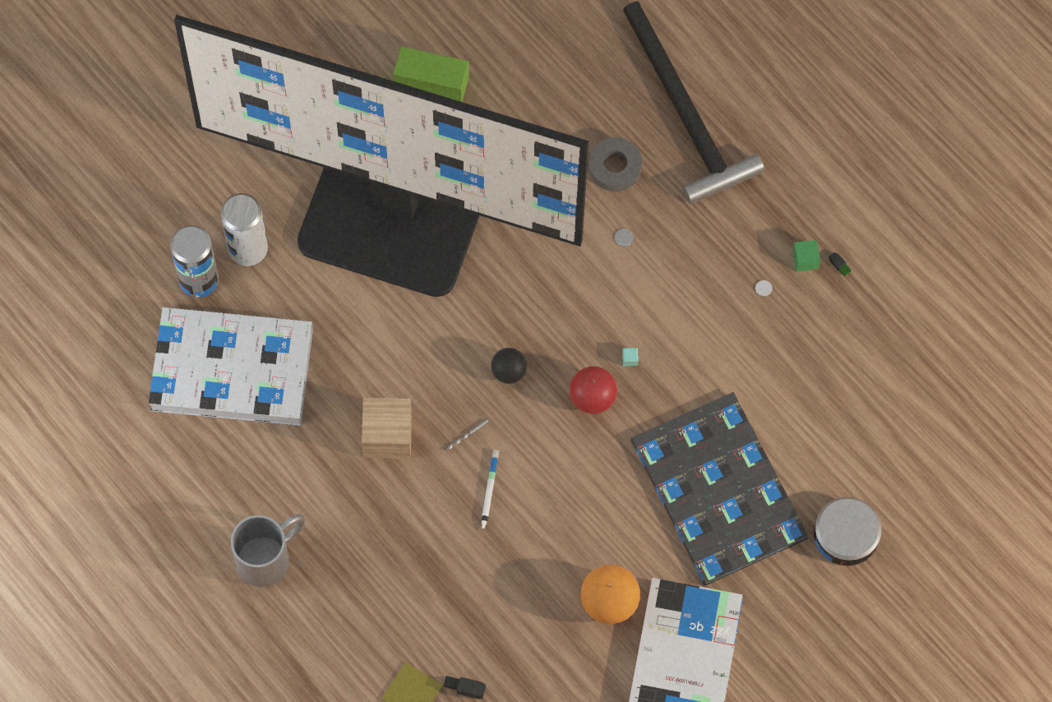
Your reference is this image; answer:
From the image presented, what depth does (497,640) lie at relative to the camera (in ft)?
14.033

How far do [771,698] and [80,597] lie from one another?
894mm

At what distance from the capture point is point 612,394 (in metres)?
4.346

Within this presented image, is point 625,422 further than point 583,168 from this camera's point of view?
Yes

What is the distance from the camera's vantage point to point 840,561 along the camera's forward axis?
4.294m

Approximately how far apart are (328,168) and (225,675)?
70.5cm

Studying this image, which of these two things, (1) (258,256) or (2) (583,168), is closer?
(2) (583,168)

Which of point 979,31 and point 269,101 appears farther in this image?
point 979,31

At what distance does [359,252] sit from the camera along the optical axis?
444.6cm

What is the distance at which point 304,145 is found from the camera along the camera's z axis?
4.307m

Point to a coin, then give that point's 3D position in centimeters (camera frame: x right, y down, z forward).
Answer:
(624,237), at (13.1, -15.1, 446.5)

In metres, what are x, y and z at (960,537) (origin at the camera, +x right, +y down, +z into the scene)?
(0.562, 0.241, 4.330)

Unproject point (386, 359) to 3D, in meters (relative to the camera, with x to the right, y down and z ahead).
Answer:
(-0.184, 0.011, 4.406)

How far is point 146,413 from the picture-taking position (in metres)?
4.377

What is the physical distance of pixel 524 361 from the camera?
14.335 ft

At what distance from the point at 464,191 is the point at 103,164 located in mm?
538

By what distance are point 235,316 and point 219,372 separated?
80mm

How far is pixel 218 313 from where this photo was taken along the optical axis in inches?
173.02
